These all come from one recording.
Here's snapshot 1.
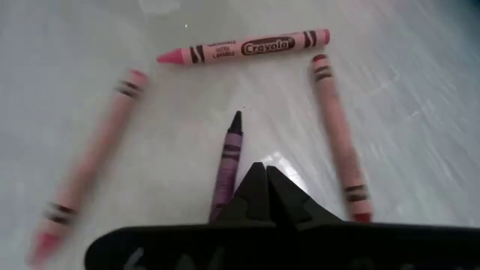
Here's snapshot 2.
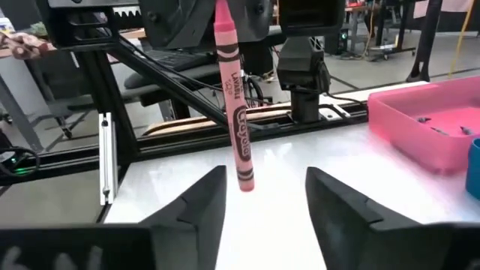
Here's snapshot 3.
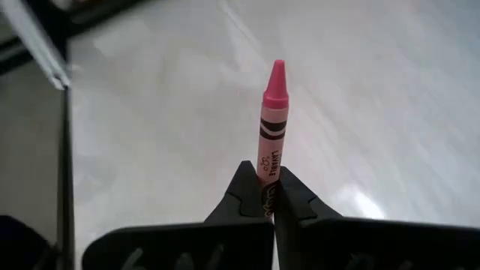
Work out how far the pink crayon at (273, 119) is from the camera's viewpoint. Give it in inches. The camera is separated from the pink crayon at (273, 119) by 3.0 in.
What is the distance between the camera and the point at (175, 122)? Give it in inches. Seen from the camera, the point at (175, 122) lies at a depth of 10.6 in.
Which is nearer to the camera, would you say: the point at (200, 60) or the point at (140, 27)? Looking at the point at (200, 60) and the point at (140, 27), what sits nearer the lens is the point at (200, 60).
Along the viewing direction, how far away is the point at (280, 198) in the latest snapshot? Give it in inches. The scene depth at the point at (280, 198) in the latest snapshot is 3.2 in.
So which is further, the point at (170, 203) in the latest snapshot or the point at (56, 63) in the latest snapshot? Comparing how far the point at (170, 203) in the latest snapshot and the point at (56, 63) in the latest snapshot are from the camera, the farther is the point at (56, 63) in the latest snapshot.
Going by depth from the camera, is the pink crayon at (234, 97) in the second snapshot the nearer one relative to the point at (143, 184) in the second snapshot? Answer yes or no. Yes
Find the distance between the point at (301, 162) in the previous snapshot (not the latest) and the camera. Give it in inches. The distance between the camera and the point at (301, 162) in the previous snapshot (not the latest) comes out to 16.2 in.
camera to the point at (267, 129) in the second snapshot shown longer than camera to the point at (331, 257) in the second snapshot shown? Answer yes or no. Yes
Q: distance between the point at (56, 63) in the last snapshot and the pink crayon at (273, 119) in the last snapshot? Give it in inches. In the real scene, the point at (56, 63) in the last snapshot and the pink crayon at (273, 119) in the last snapshot are separated by 14.9 in, point to point.
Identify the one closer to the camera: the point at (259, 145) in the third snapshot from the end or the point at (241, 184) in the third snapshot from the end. For the point at (259, 145) in the third snapshot from the end versus the point at (241, 184) in the third snapshot from the end, closer to the camera is the point at (241, 184) in the third snapshot from the end.
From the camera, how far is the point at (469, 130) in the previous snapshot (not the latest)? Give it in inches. The point at (469, 130) in the previous snapshot (not the latest) sits 16.6 in from the camera.
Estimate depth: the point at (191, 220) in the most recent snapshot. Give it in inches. The scene depth at the point at (191, 220) in the most recent snapshot is 7.9 in.
